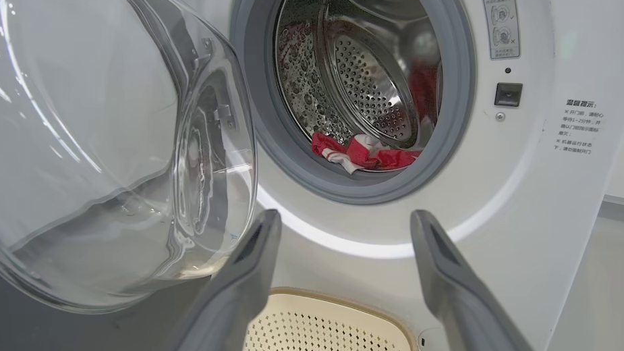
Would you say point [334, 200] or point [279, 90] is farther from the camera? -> point [279, 90]
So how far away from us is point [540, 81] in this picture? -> approx. 27.7 cm
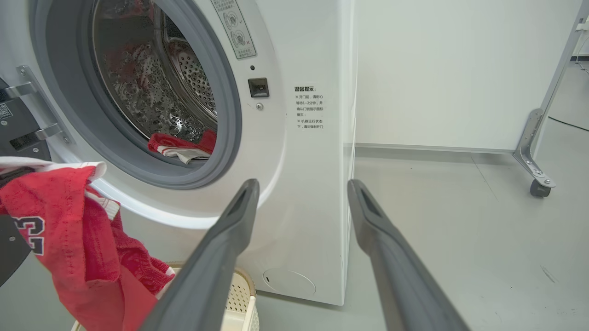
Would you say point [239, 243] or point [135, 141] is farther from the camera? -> point [135, 141]
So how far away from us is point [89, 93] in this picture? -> approx. 37.2 cm
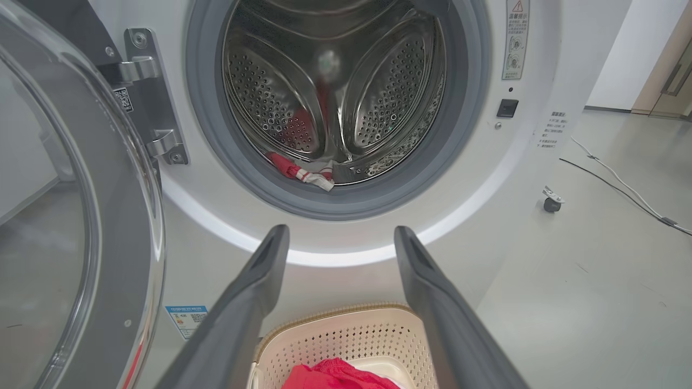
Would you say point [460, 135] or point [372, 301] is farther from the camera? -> point [372, 301]
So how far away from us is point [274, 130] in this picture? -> approx. 35.3 cm
